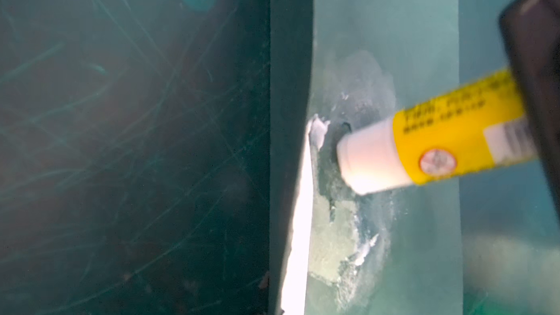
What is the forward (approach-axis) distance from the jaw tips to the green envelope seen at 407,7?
78 mm
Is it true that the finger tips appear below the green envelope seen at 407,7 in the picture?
yes
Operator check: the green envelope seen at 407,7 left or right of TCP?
right
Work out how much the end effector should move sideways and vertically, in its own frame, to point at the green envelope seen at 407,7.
65 mm to the right / 90 mm up
